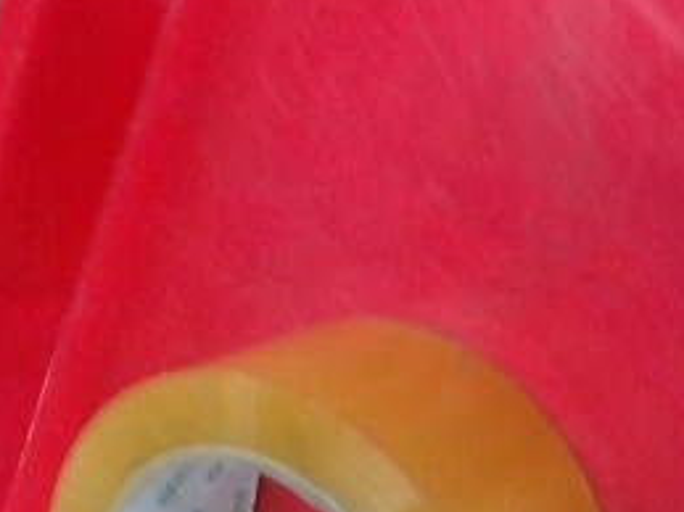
[request] Any tape in view? Write 1 for yes and 0 for no.
[reply] 1
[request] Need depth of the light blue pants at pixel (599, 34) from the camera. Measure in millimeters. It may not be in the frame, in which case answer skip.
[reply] skip
